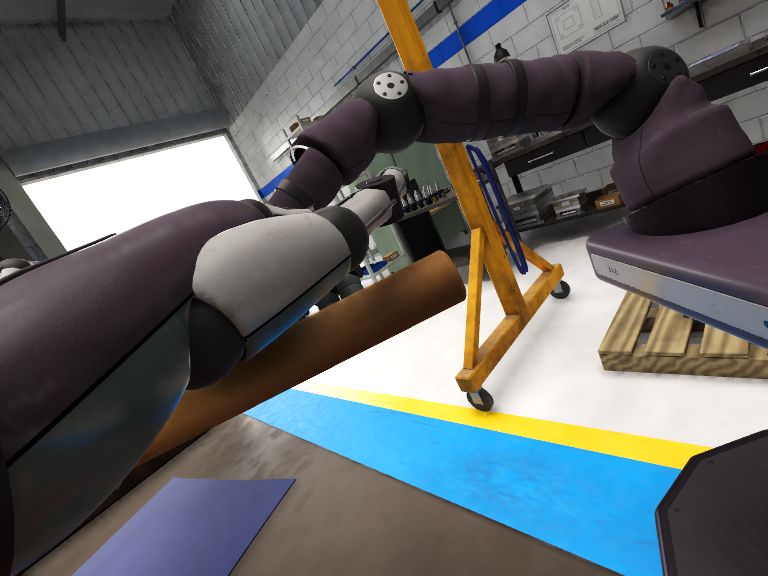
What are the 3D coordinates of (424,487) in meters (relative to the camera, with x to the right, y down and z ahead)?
(0.152, 0.747, 1.374)

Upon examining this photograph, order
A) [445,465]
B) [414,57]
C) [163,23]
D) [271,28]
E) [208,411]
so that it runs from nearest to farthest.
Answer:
[208,411]
[445,465]
[414,57]
[271,28]
[163,23]

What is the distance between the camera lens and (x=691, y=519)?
685 mm

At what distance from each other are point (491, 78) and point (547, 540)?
1151mm

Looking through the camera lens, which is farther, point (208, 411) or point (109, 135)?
point (109, 135)

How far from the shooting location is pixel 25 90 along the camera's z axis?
6.00 metres

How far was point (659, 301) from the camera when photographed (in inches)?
18.32

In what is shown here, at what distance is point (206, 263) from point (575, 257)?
299.4 centimetres

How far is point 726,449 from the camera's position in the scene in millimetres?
770

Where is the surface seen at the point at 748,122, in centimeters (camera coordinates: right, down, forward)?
(299.2, -135.8, 301.2)

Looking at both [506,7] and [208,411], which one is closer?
[208,411]

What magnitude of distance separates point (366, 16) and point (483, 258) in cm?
450.2

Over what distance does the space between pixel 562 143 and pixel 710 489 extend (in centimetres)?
252.1

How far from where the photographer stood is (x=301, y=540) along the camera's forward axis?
0.27 metres

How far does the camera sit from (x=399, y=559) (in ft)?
0.73

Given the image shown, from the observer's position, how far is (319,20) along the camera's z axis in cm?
520.7

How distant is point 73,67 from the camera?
6.47 m

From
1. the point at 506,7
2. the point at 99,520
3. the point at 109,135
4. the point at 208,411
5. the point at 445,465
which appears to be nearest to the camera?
the point at 208,411

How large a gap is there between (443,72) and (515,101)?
98 mm

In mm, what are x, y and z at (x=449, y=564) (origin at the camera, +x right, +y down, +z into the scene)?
(37, 155, 205)

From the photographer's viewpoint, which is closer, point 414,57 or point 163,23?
point 414,57

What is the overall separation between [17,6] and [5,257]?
16.760ft

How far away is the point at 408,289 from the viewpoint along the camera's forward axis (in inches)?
5.62
